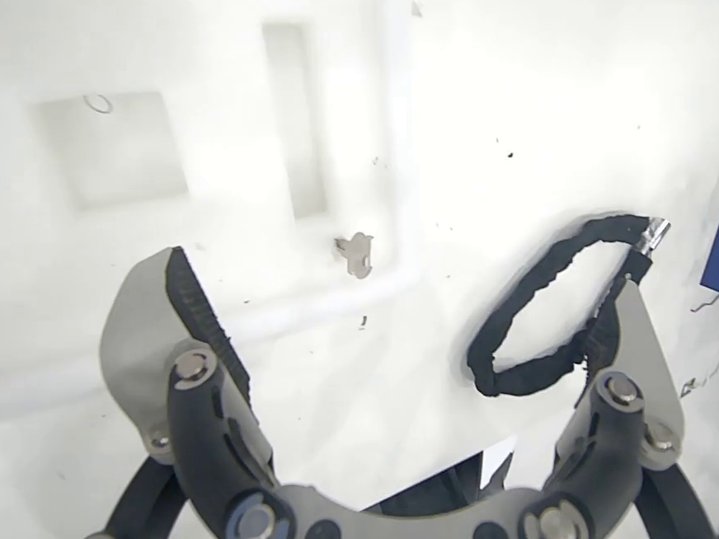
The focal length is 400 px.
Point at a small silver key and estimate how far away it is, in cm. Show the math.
Pixel: (354, 251)
Endpoints: (353, 234), (353, 277)
Span in the image = 277 - 234 = 43 px
Physical span ≈ 3.1 cm
Depth = focal length * physical span / span in the image = 400 * 3.1 / 43 = 28.8 cm
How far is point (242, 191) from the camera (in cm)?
21.7
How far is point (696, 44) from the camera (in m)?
0.37
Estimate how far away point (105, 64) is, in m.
0.17
